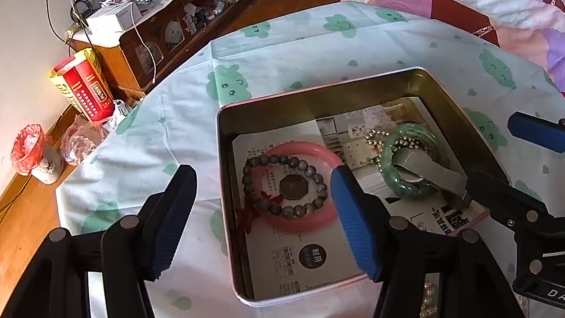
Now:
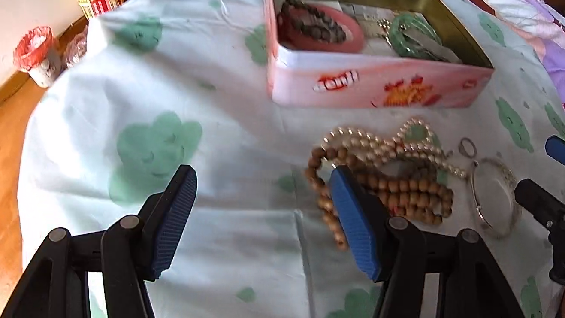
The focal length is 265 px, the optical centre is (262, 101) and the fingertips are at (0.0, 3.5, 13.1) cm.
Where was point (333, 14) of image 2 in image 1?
[310, 153]
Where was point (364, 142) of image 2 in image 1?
out of view
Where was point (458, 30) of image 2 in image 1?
[463, 125]
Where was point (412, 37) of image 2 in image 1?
[409, 167]
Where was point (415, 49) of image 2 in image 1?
[414, 185]
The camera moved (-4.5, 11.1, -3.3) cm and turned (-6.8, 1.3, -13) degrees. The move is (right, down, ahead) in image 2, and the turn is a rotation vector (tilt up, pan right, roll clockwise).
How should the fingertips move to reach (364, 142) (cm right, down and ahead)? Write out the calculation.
In image 1: out of view, so can't triangulate
Estimated depth ≈ 16.0 cm
Right of the camera ≈ 6.6 cm
Down from the camera ≈ 2.6 cm
From the fingertips = (right, down, depth) - fingertips = (6.6, 2.6, 16.0) - (0.0, 3.5, 13.1) = (6.6, -0.9, 2.9) cm
Would closing now pinch that exact spot? no
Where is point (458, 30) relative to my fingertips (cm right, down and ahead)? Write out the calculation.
In image 1: (463, 125)
Lens distortion: too large to triangulate
Estimated depth ≈ 20.8 cm
Right of the camera ≈ 20.0 cm
Down from the camera ≈ -7.2 cm
From the fingertips = (right, down, depth) - fingertips = (20.0, -7.2, 20.8) - (0.0, 3.5, 13.1) = (20.0, -10.7, 7.7) cm
Would closing now pinch that exact spot? no
